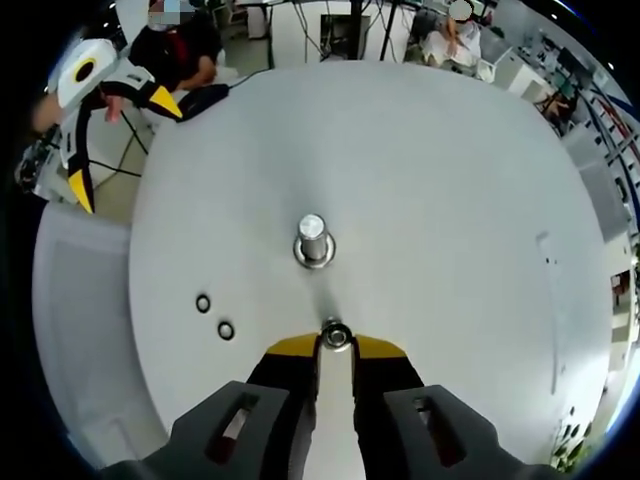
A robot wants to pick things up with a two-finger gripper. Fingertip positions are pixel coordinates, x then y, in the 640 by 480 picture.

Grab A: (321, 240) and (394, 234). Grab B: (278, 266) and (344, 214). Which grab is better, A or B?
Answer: B

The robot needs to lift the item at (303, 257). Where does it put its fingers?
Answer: [[276, 248], [351, 233]]

